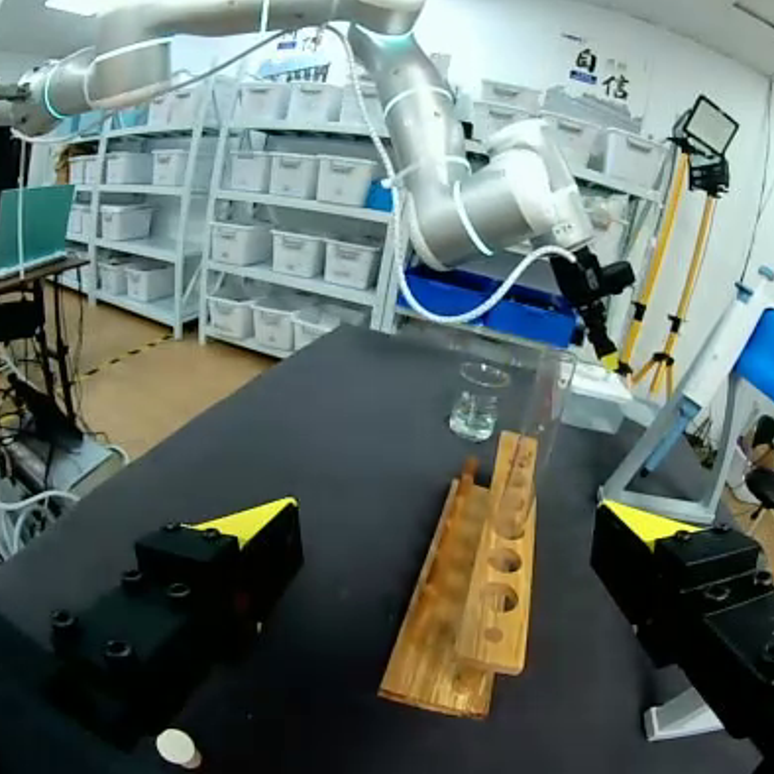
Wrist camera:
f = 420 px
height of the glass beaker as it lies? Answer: About 8.1cm.
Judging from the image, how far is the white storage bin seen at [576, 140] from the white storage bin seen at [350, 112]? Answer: About 112.6cm.
